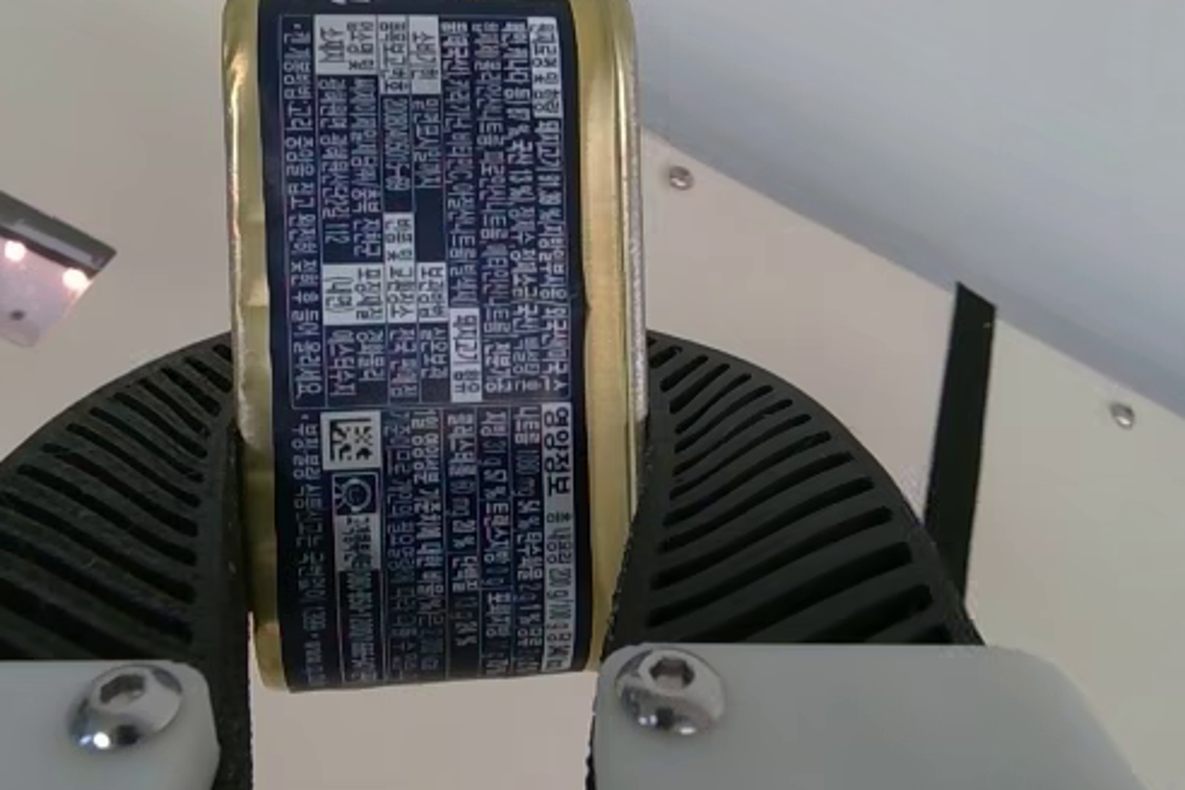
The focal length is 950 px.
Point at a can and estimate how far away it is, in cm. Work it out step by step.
Position in the image: (437, 242)
Opposite edges: (233, 339), (643, 323)
Size in pixels = sqrt((643 - 233)^2 + (339 - 323)^2) = 410 px
Physical size ≈ 4.5 cm
Distance from the camera = focal length * physical size / size in pixels = 950 * 4.5 / 410 = 10.4 cm
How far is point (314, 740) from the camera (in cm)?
29.4
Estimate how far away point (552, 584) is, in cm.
10.6
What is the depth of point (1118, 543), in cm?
43.2
